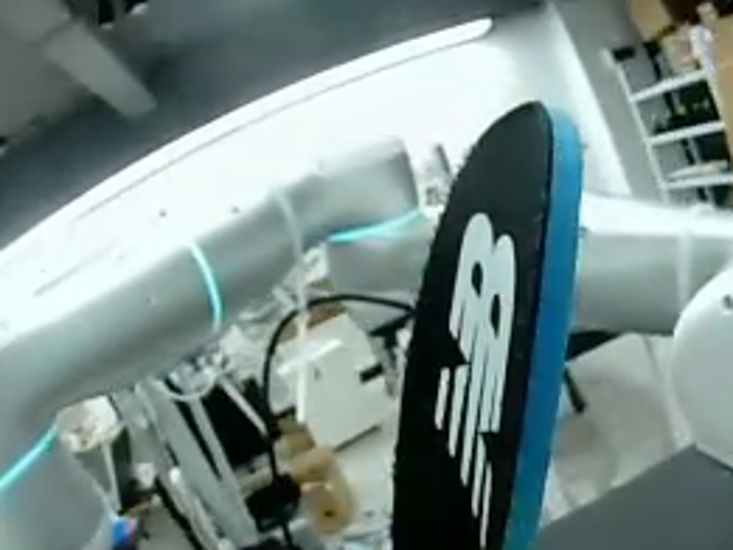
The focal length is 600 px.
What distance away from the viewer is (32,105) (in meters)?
4.09

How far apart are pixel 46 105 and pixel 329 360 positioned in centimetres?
317.6

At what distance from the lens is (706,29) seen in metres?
3.34

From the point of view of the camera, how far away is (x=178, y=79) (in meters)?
4.60

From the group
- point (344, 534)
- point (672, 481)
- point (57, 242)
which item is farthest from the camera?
point (57, 242)

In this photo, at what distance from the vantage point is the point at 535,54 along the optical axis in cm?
473.1

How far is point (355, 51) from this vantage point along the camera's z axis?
15.322 feet

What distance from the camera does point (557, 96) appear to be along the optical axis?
4.75m

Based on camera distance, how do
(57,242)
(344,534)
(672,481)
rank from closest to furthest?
(672,481)
(344,534)
(57,242)

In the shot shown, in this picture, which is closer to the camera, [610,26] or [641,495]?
[641,495]

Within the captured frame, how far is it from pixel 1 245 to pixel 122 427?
351.3cm

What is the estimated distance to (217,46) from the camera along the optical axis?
460.6cm

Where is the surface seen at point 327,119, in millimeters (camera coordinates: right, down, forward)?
(-347, -1250, 4674)

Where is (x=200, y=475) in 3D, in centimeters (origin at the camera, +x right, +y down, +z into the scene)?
(-62.8, 69.5, 203.2)

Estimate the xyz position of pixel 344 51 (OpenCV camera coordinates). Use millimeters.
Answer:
(-249, -1836, 4671)

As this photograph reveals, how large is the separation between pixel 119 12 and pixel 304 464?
3145mm

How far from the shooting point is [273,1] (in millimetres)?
4501

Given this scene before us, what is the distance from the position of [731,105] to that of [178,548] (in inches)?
153.47

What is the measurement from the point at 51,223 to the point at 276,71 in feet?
7.23

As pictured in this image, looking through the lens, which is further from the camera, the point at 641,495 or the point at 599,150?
the point at 599,150

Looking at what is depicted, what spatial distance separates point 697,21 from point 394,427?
3.92 meters

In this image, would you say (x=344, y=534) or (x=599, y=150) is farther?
(x=599, y=150)

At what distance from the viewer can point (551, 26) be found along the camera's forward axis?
4.72m
